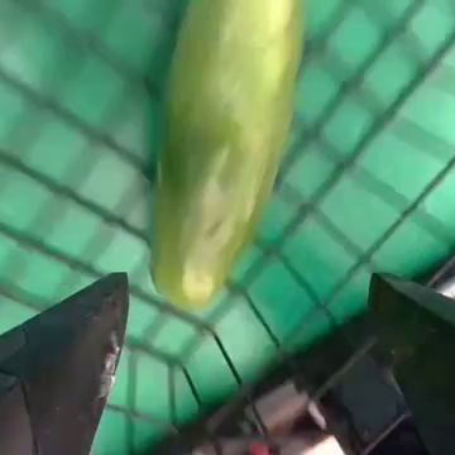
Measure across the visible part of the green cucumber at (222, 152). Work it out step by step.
True span ≈ 4.8 cm
Endpoints: (162, 144), (281, 161)
Span in the image = √((281 − 162)² + (161 − 144)²) = 120 px
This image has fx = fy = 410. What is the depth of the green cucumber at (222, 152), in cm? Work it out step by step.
Depth = focal length × true span ÷ span in the image = 410 × 4.8 ÷ 120 = 16.4 cm
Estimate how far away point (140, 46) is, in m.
0.168
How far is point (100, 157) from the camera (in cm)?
18.2
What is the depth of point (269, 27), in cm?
13.7
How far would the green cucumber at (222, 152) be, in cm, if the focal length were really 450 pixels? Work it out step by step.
Depth = focal length × true span ÷ span in the image = 450 × 4.8 ÷ 120 = 18.0 cm
